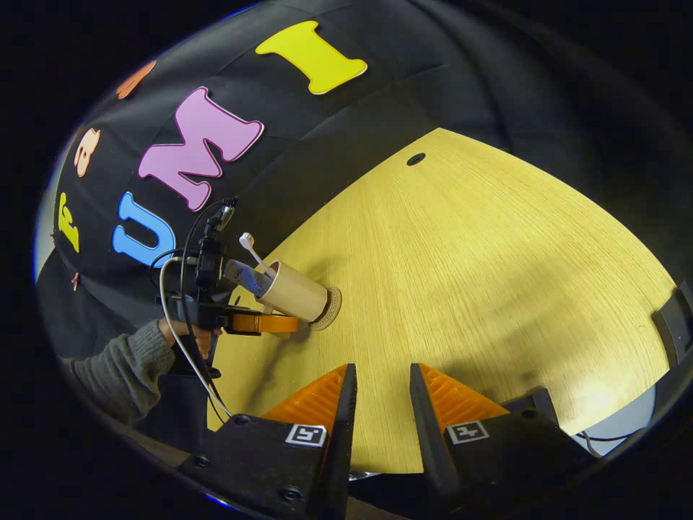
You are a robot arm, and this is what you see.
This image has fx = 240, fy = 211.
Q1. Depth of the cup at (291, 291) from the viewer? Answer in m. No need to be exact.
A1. Approx. 0.34 m.

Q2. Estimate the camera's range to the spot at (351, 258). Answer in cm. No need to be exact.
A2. Approx. 41 cm.

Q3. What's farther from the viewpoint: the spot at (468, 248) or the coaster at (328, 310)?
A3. The coaster at (328, 310).

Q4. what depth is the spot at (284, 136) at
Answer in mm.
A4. Approx. 528 mm.

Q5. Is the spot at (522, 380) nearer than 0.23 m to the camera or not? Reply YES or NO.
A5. YES.

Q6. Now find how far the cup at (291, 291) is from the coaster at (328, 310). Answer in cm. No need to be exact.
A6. Approx. 7 cm.

